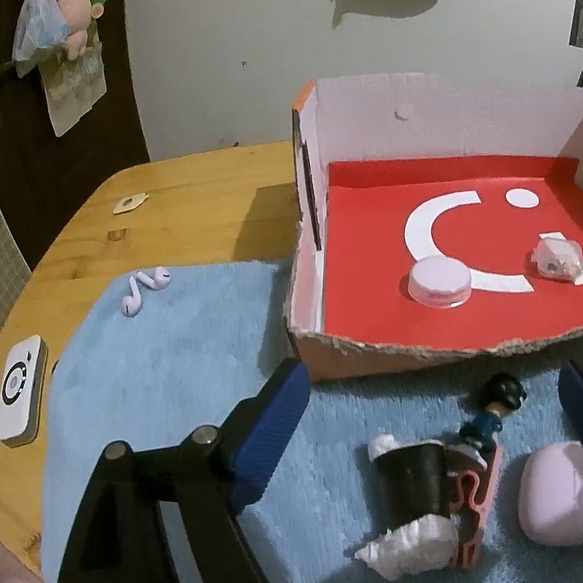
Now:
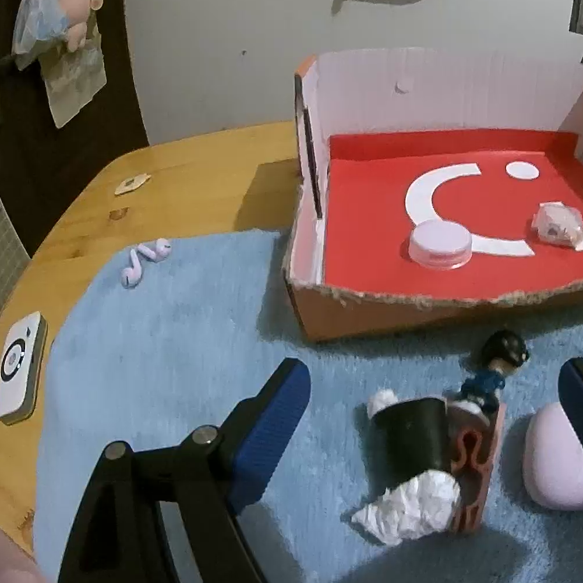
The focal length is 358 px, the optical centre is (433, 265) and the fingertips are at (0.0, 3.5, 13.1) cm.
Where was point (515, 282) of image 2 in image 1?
[514, 327]
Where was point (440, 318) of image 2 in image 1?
[439, 364]
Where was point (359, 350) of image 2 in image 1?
[360, 390]
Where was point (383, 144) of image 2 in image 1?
[383, 171]
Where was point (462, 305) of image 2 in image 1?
[461, 355]
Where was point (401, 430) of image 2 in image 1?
[402, 476]
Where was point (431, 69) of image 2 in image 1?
[431, 96]
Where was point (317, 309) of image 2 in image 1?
[318, 355]
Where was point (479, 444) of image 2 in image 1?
[476, 485]
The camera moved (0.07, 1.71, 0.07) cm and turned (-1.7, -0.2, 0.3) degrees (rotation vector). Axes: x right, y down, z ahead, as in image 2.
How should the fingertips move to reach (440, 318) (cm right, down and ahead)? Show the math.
Same point in image 1: (439, 364)
Lens distortion: small
Corrected for the turn = (439, 364) rotated by (1.7, 0.2, -0.3) degrees = (441, 353)
Shift in y = 353 - 318 = 35 px
Pixels from centre = 353 - 265 = 88 px
Depth = (focal length * move down - pixels from centre * move ahead) / shift = (358 * 1.71 - 88 * 0.07) / 35 = (612.18 - 6.16) / 35 = 606.02 / 35 = 17.3 cm
Right of the camera = (x - centre x) * depth / focal length = (440 - 433) * 17.3 / 358 = 0.3 cm
Down from the camera = (y - centre y) * depth / focal length = (318 - 265) * 17.3 / 358 = 2.6 cm
From the fingertips = (right, down, depth) - fingertips = (0.3, 2.6, 17.3) - (0.0, 3.5, 13.1) = (0.3, -0.9, 4.2) cm
Would closing now pinch that exact spot? no
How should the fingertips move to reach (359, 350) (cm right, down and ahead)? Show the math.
Same point in image 1: (360, 390)
Lens distortion: too large to triangulate
Estimated depth: about 18.0 cm
Right of the camera: about -3.9 cm
Down from the camera: about 4.4 cm
From the fingertips = (right, down, depth) - fingertips = (-3.9, 4.4, 18.0) - (0.0, 3.5, 13.1) = (-3.9, 0.9, 4.9) cm
Would closing now pinch that exact spot? no
